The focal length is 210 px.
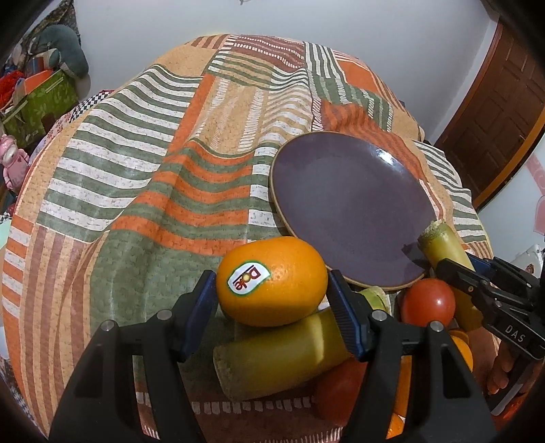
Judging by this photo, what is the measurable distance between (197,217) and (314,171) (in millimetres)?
119

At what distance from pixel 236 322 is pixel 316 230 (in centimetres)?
9.2

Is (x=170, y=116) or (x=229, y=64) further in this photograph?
(x=229, y=64)

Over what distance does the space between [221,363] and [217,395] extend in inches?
1.31

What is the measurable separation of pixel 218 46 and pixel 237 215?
40.4 centimetres

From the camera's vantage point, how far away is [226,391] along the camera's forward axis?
7.9 cm

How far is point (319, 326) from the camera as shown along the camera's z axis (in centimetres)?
10.4

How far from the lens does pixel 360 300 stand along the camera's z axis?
0.278 feet

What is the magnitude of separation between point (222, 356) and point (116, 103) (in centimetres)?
28.7

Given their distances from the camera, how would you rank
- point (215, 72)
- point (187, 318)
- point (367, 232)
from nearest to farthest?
point (187, 318), point (367, 232), point (215, 72)

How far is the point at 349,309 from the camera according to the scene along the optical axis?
8.0cm

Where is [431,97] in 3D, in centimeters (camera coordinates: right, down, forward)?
(142.4, -110.7, 121.1)

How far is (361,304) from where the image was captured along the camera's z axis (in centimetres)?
8.2

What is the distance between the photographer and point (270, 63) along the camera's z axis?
344 mm

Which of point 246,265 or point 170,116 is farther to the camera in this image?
point 170,116

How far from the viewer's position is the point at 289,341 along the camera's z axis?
0.098 m

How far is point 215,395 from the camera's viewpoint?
0.294 ft

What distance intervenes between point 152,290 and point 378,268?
174 millimetres

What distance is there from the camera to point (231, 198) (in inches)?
6.84

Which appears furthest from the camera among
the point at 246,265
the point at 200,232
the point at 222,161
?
the point at 222,161

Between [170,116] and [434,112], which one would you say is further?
[434,112]

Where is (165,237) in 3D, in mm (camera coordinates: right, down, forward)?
(-80, 12, 143)

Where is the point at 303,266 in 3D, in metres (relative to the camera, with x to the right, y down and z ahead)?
(0.015, 0.022, 0.098)
